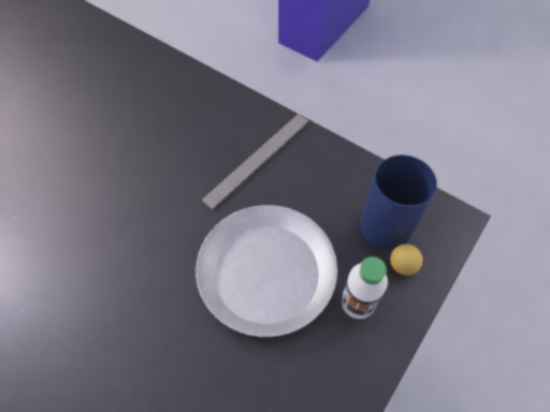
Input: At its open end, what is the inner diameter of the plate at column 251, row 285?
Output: 19.2 cm
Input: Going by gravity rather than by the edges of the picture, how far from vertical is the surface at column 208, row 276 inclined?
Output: 50 deg
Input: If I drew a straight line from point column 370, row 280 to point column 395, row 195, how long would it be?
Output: 20.3 cm
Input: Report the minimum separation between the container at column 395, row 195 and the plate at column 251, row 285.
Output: 5.8 cm
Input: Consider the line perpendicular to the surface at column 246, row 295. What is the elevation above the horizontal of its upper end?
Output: 90 deg
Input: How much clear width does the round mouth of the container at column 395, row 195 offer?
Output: 7.7 cm
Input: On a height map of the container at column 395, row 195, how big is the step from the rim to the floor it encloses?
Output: 12.2 cm
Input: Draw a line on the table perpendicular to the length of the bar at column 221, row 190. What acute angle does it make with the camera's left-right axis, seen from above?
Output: 42 deg
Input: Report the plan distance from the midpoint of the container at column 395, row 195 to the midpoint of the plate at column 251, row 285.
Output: 19.4 cm
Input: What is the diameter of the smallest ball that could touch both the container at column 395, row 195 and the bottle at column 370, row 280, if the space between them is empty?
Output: 6.7 cm
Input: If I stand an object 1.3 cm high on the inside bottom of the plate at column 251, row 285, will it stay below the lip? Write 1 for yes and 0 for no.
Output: 1
